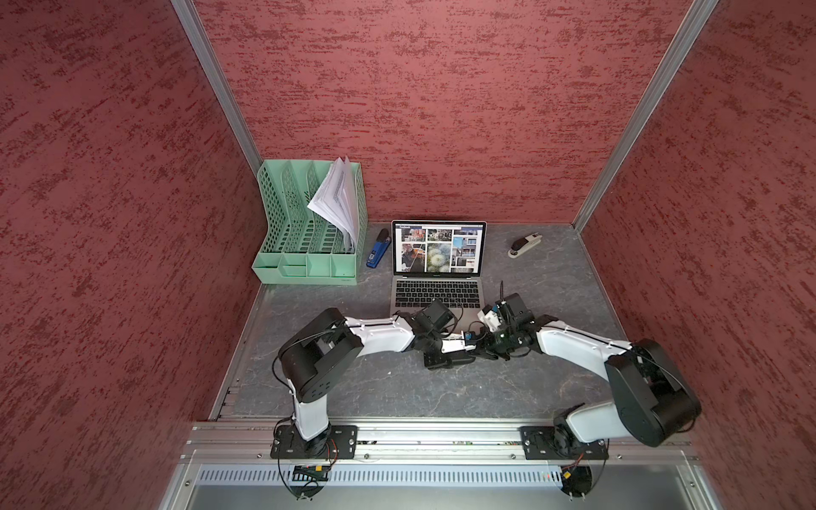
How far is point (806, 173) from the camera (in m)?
0.536
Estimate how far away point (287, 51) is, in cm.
79.3
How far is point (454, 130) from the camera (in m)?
0.961
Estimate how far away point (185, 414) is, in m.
0.745
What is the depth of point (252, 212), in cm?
104.8
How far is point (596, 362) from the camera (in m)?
0.516
